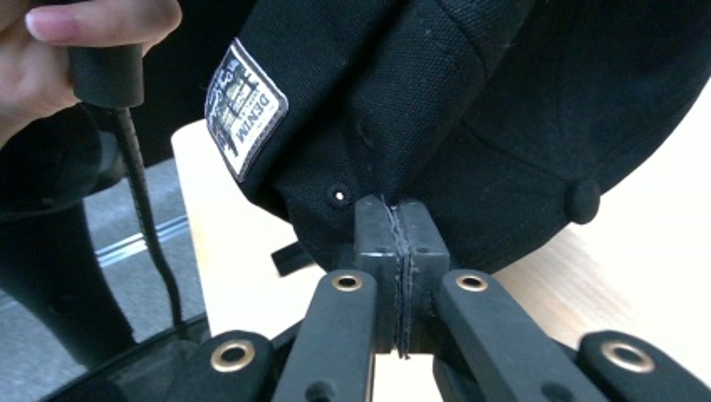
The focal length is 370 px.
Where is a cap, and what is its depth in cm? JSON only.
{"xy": [485, 108], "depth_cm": 11.7}
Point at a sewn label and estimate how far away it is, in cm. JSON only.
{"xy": [247, 104], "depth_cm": 12.5}
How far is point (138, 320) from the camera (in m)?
0.950
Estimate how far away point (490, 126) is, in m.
0.127
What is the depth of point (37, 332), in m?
1.044
